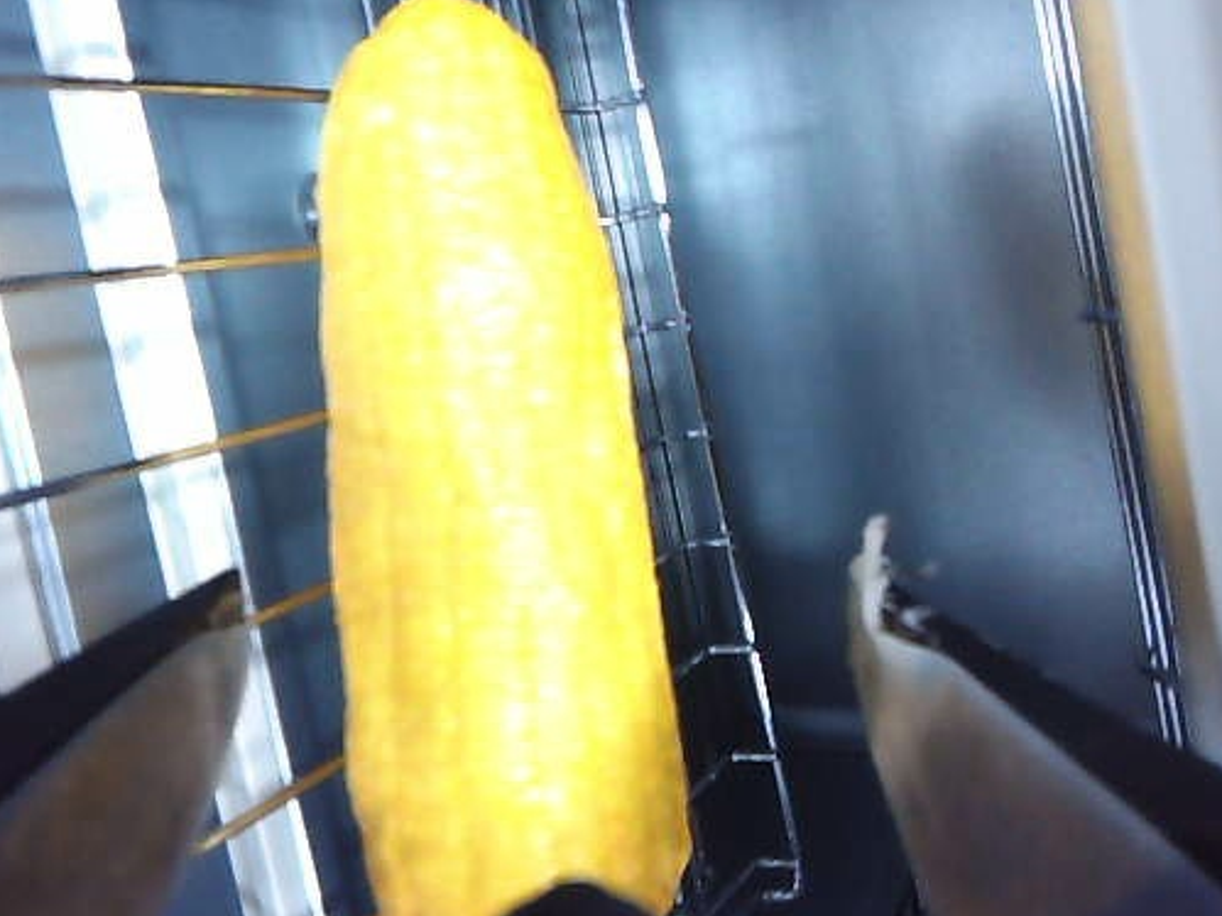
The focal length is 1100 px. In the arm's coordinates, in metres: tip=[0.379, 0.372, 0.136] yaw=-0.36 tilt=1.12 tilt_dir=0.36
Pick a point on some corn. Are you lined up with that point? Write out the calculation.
Corn: pixel (491, 540)
Spot straight below the gripper: (557, 599)
Offset right in the image ≈ -0.018 m
Offset up in the image ≈ 0.005 m
Image right, in the arm's axes = (cos(yaw), sin(yaw)) = (cos(-0.36), sin(-0.36)) = (0.936, -0.352)
Image up, in the arm's axes = (-sin(yaw), cos(yaw)) = (0.352, 0.936)
Move = offset right * image right + offset up * image up = -0.018 * (0.936, -0.352) + 0.005 * (0.352, 0.936) = (-0.015, 0.011) m
New position = tip + move = (0.379, 0.372) + (-0.015, 0.011) = (0.364, 0.383) m
Distance to move = sqrt((-0.015)^2 + 0.011^2) = 0.019 m
Lined up (within 0.02 m)? 0.019 < 0.02, so yes
